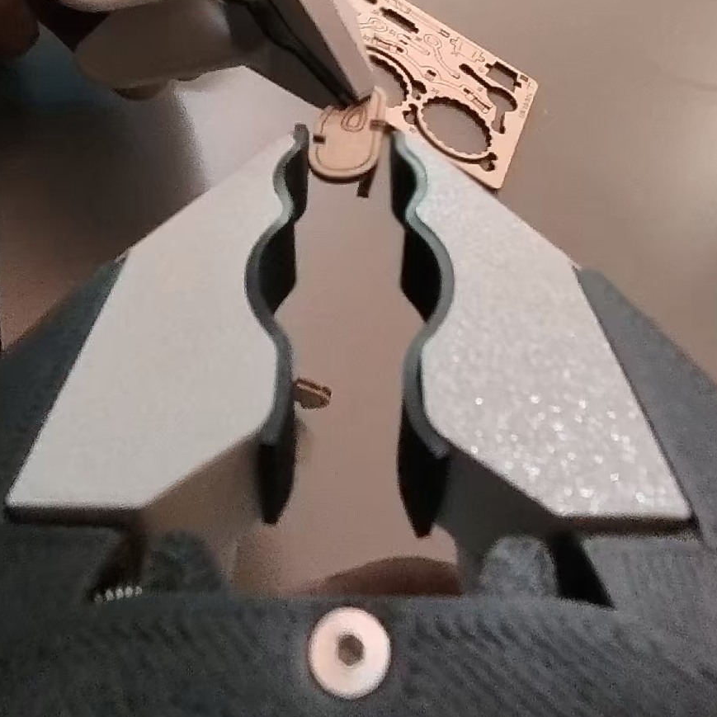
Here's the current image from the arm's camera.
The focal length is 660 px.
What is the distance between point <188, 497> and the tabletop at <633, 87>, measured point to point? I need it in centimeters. Approx. 36.3 cm
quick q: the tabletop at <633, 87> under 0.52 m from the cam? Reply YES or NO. YES
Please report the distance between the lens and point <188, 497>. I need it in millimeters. Approx. 70 mm
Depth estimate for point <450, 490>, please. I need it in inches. Approx. 3.0 in
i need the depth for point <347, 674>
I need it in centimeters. Approx. 6.1 cm
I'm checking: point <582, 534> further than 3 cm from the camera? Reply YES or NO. YES
